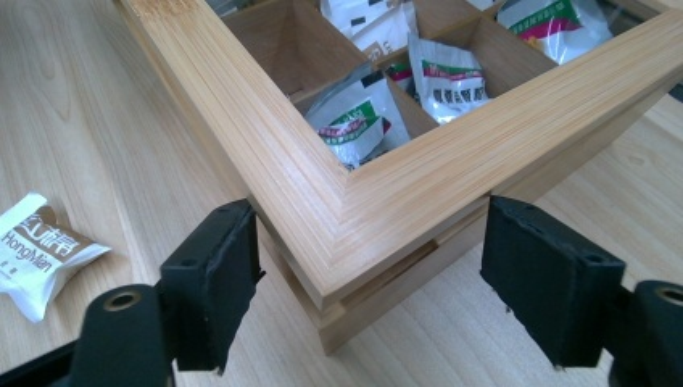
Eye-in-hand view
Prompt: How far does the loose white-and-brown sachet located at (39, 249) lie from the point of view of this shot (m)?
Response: Approx. 0.176 m.

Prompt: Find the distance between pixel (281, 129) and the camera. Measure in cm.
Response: Approx. 9.5 cm.

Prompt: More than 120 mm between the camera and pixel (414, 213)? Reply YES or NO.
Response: NO.

